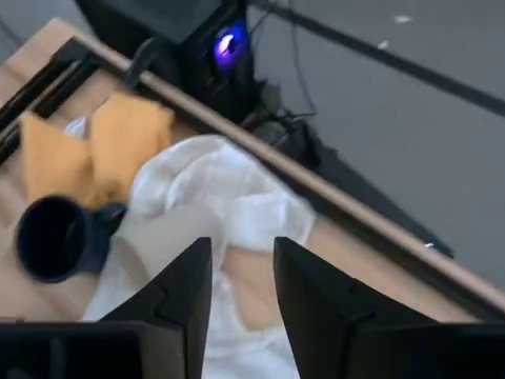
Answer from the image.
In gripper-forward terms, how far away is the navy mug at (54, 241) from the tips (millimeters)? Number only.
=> 287
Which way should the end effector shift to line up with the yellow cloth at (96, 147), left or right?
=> left
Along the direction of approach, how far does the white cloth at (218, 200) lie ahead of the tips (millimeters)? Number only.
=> 320
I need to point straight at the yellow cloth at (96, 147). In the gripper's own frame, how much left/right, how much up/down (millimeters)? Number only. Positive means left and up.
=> (177, -54)
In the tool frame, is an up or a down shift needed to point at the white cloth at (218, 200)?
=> down
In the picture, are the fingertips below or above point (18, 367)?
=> Above.
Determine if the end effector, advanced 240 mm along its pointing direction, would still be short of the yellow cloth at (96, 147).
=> Yes.
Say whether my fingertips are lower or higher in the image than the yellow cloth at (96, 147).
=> Lower.
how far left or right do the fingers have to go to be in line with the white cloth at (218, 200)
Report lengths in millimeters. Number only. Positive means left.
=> 7
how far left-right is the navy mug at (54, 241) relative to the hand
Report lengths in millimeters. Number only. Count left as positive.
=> 214
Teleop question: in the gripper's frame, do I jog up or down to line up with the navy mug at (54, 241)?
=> down
